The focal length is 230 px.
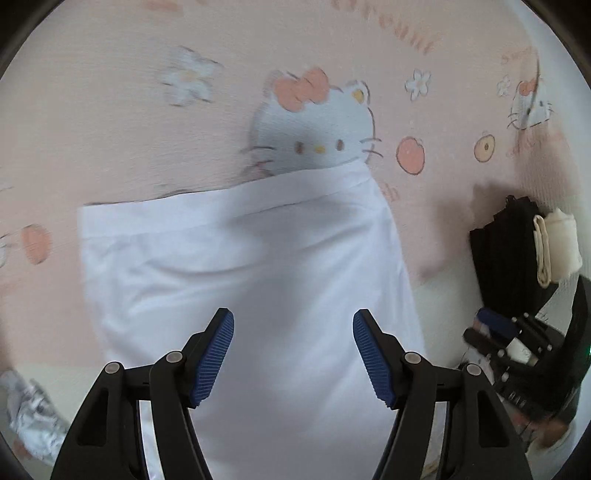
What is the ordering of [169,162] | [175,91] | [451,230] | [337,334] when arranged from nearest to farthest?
[175,91], [169,162], [337,334], [451,230]

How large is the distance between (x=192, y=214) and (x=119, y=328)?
0.500 ft

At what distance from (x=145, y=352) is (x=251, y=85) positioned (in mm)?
279

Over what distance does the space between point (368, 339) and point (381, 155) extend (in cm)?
28.1

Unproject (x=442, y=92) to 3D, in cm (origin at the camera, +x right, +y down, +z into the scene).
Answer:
(22.0, -23.1, 22.0)

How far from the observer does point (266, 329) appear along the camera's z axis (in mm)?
222

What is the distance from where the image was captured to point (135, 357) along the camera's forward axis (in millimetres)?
178

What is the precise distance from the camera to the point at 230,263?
0.741 feet

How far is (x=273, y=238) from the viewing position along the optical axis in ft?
0.78

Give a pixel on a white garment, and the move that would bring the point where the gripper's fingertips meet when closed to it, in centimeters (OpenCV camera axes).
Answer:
(240, 259), offset (-5.4, -2.4, 9.8)

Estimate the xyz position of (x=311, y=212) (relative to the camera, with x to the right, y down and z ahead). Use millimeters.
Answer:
(20, -40, 249)

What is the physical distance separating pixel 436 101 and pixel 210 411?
0.50 m

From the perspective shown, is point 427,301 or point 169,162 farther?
point 427,301

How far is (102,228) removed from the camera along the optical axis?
0.584 feet

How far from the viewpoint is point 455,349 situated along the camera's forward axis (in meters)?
0.26

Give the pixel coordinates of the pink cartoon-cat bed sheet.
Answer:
(111, 129)

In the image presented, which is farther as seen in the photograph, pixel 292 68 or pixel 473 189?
pixel 473 189

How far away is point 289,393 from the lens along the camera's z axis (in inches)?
8.21

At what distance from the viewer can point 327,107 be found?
20.2cm
